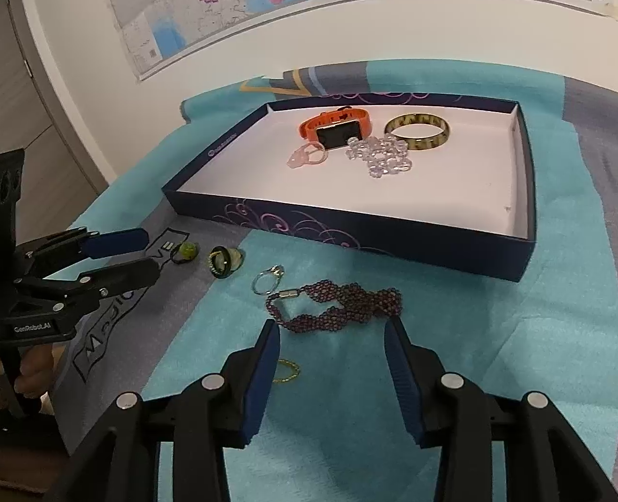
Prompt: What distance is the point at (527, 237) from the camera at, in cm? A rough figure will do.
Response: About 12 centimeters.

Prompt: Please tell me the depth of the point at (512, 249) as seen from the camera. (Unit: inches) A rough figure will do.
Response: About 4 inches.

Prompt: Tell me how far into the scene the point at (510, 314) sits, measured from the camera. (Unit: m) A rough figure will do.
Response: About 0.12 meters.

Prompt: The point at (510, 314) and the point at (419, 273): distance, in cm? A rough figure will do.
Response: About 5 centimeters.

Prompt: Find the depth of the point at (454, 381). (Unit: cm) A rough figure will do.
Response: About 7 centimeters.

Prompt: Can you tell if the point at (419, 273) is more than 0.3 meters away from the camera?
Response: No.

